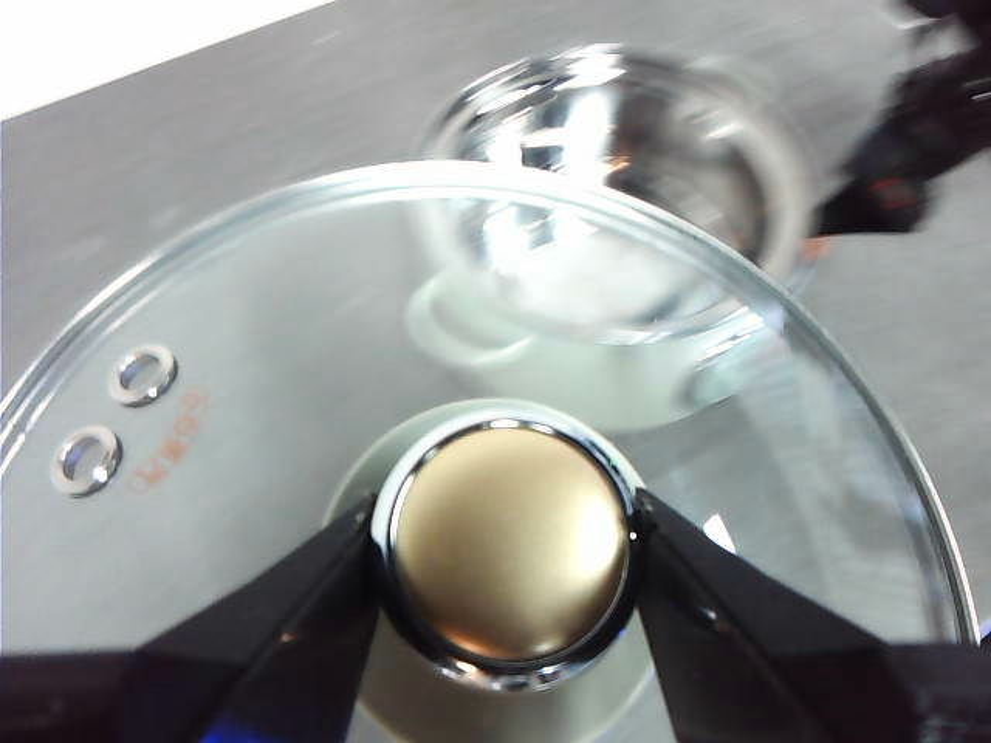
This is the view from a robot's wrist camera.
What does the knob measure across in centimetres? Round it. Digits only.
4
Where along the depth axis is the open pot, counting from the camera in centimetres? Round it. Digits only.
50
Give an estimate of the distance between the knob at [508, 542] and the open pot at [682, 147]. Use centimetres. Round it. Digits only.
46
